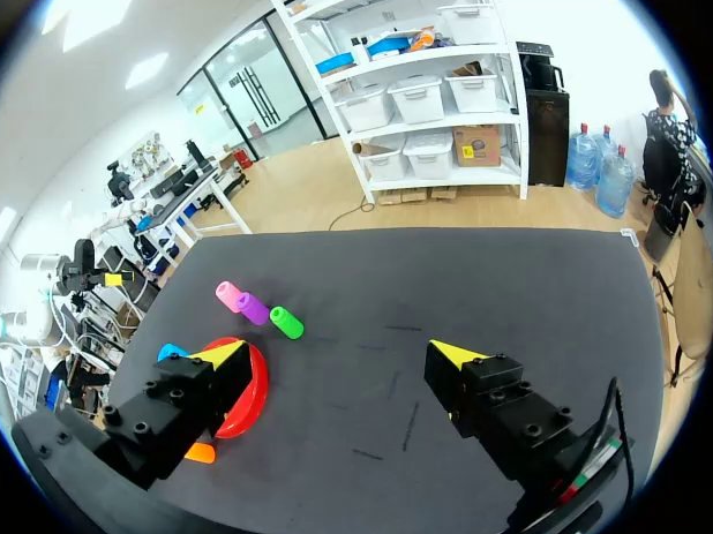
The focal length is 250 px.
When pixel x=263, y=80 and pixel x=505, y=182 are compared by distance to the camera, the closer is pixel x=505, y=182.
Relative to the camera, pixel x=269, y=182 sits at a depth of 2.87 meters.
The distance from the camera to pixel x=315, y=156 comes out to 2.89 meters.
Pixel x=440, y=234 lies at roughly 0.38 meters from the camera.
